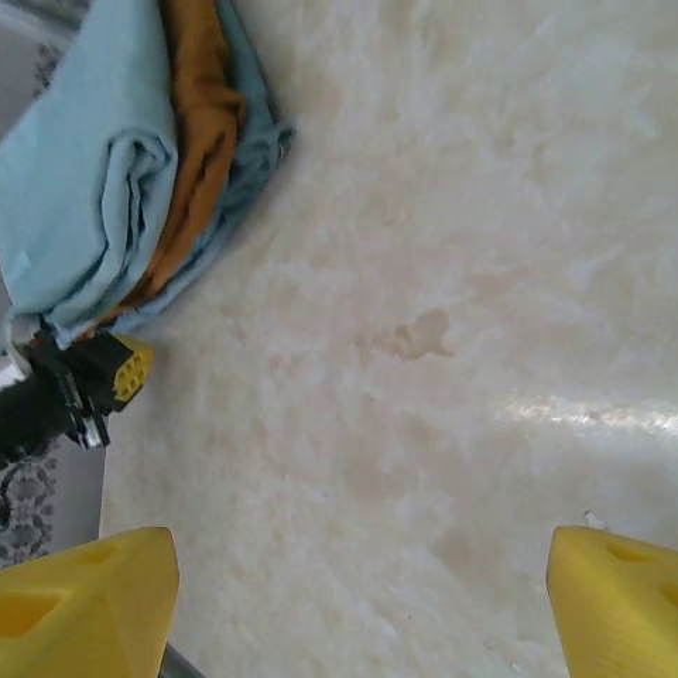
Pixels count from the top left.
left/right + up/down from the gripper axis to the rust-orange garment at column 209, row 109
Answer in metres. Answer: Left: 0.102 metres; up: 0.053 metres
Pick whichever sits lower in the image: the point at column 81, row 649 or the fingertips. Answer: The point at column 81, row 649
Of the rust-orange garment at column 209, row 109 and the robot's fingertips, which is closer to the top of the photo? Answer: The rust-orange garment at column 209, row 109
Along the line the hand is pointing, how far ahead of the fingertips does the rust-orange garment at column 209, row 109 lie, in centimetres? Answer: Roughly 34.7 centimetres
